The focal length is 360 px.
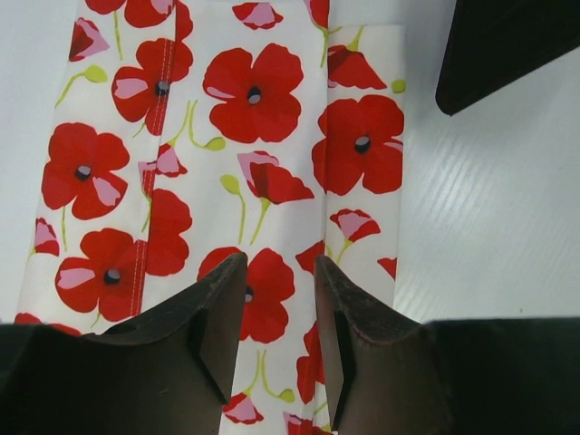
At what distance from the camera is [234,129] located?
21.3 cm

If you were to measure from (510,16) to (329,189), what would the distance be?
0.119m

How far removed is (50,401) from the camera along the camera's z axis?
1.45 inches

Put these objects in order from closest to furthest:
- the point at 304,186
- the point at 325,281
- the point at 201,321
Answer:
the point at 201,321, the point at 325,281, the point at 304,186

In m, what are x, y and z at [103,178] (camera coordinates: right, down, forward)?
(-0.118, -0.027, 0.220)

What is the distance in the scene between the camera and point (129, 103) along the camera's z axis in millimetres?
220

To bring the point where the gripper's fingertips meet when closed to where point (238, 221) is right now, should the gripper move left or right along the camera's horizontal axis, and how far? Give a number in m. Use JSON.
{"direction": "left", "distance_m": 0.027}

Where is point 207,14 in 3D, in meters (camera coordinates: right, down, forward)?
(-0.053, -0.128, 0.216)

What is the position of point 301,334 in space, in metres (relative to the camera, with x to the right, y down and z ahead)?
(0.005, 0.068, 0.215)

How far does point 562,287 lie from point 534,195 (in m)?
0.060

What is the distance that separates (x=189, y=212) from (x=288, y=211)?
0.200 feet

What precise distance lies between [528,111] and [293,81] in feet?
0.476

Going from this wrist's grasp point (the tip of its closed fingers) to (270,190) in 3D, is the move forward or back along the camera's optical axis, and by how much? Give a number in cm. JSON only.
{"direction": "forward", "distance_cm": 6.3}

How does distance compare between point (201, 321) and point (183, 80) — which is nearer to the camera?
point (201, 321)

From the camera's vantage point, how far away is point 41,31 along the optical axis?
0.236 m

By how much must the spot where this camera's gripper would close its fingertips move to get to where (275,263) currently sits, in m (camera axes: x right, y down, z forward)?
(-0.005, 0.008, 0.065)

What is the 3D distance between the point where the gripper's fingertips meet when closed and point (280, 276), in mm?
67

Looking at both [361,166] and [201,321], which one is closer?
[201,321]

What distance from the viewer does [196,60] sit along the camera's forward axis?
8.48 inches

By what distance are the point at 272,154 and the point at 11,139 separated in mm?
185

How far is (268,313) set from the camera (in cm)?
21.6

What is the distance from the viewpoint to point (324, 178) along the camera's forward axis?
0.694 feet

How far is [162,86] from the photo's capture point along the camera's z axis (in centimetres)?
21.8

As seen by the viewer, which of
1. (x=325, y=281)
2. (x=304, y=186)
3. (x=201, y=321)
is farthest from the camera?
(x=304, y=186)

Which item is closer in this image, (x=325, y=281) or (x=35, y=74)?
(x=325, y=281)

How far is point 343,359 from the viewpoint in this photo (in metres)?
0.071

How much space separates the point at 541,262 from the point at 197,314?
222mm
